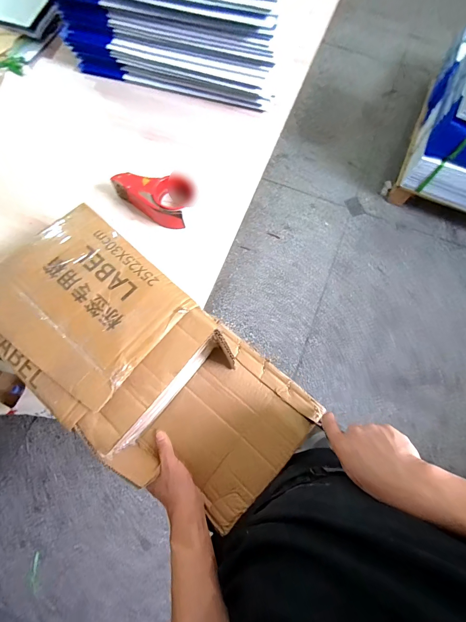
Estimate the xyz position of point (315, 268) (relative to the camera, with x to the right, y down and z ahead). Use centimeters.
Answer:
(39.3, -20.1, 143.8)

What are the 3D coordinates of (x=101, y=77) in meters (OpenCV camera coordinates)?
(-0.310, -0.549, 0.710)

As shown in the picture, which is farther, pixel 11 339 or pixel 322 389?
pixel 322 389

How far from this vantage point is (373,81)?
1.647 meters

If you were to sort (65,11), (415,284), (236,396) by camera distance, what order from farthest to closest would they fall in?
(415,284) > (65,11) > (236,396)

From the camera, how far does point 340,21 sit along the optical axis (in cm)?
180.1

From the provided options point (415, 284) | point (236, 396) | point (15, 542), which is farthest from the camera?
point (415, 284)

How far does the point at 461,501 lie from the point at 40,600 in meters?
1.490

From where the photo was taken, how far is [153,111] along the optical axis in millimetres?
695

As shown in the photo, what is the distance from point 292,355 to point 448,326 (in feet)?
2.383

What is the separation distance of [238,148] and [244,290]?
2.590 ft

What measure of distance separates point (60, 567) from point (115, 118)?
4.968ft

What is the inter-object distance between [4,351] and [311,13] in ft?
3.146

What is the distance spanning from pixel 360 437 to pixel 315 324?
40.33 inches

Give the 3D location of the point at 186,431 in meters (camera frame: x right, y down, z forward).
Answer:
(-0.080, 0.204, 0.512)

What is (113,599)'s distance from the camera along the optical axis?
110.5cm

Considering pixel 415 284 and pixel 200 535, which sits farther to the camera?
pixel 415 284

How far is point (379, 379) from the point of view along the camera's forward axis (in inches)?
51.46

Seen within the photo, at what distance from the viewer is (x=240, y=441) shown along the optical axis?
50.0cm

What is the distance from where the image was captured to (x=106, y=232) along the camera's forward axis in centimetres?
46.0

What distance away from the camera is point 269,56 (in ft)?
1.922

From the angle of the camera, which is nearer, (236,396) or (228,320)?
(236,396)

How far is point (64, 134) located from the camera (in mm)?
675
